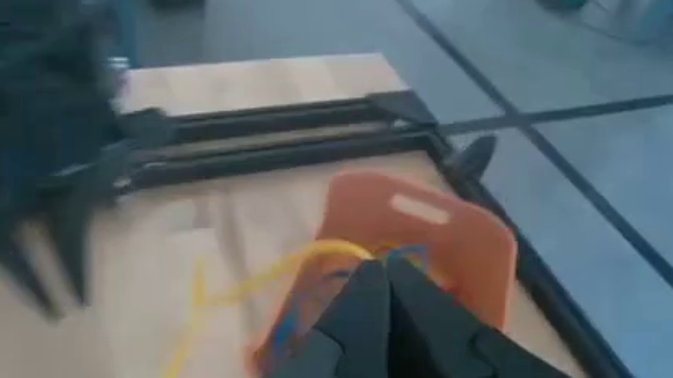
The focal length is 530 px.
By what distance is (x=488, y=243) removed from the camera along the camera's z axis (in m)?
0.41

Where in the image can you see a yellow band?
[228, 289]

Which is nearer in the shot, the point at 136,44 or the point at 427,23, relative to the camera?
the point at 136,44

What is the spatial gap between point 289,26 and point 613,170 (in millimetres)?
1433

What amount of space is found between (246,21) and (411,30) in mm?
767

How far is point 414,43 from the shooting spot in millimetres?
2428

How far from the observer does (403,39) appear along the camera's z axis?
7.988 feet

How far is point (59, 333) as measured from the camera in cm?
35.8

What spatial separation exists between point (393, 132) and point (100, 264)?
311mm

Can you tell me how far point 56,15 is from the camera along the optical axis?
0.24m

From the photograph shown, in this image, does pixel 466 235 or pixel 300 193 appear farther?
pixel 300 193

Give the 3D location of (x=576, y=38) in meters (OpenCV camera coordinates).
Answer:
(1.221, -0.768, 2.757)

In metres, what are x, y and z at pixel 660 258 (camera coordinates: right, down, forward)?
(1.020, 0.219, 1.681)

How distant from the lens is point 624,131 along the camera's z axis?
2.20 m

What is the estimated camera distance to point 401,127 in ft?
1.85

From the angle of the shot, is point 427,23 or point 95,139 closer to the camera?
point 95,139

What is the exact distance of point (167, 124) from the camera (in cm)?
32.0

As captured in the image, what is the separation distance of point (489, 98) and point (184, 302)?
200.3cm
